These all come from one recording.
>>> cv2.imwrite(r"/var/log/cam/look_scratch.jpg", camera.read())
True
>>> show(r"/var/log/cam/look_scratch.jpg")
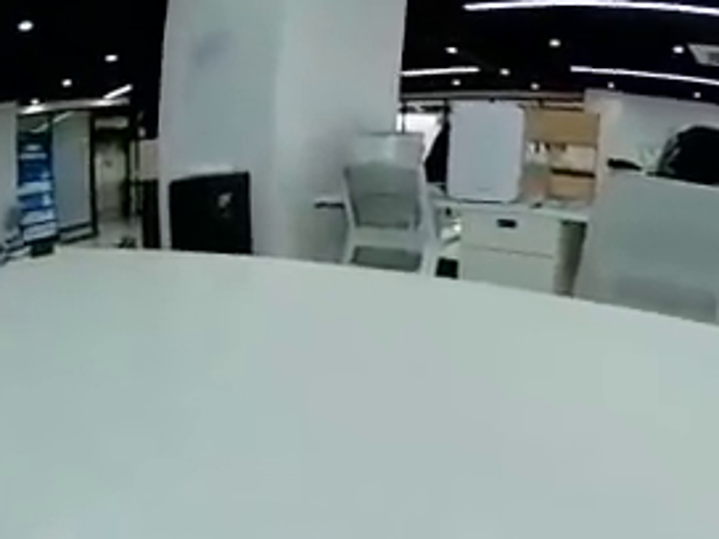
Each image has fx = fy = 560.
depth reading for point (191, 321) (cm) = 61
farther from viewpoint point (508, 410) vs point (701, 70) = point (701, 70)
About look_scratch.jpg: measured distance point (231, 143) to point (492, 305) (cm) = 246
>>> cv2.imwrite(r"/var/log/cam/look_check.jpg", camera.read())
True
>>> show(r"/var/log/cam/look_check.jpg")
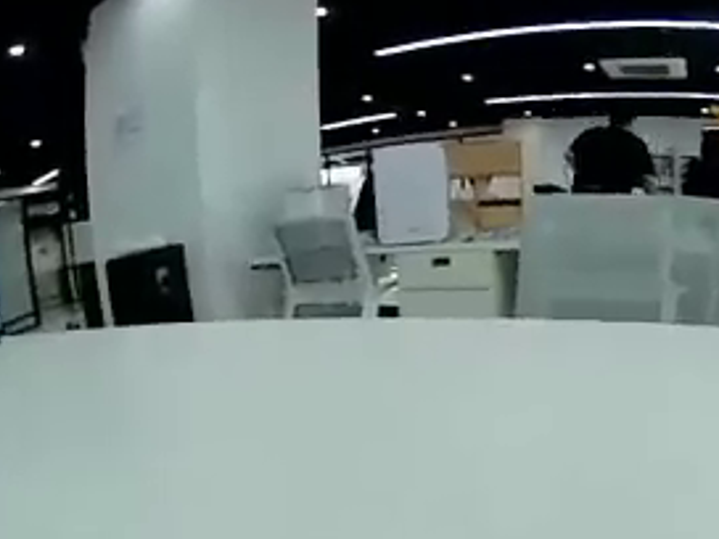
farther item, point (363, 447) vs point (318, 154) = point (318, 154)
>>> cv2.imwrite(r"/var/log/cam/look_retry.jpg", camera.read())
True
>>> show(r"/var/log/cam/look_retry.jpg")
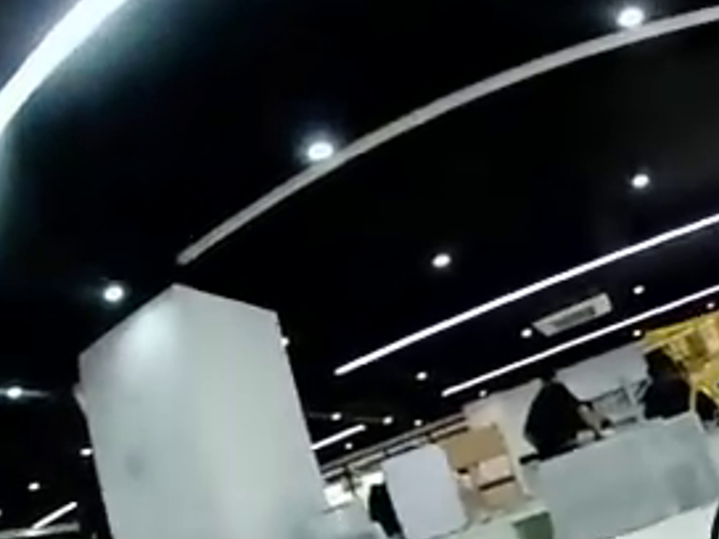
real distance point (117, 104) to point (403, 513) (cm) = 232
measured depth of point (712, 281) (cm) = 463
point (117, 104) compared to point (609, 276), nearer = point (117, 104)
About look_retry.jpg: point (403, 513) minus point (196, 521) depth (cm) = -41
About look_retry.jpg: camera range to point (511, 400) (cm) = 502
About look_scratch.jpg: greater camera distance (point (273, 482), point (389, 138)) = point (389, 138)
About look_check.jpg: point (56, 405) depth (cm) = 57
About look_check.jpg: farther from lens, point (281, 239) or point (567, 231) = point (281, 239)
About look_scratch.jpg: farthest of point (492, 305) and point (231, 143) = point (231, 143)
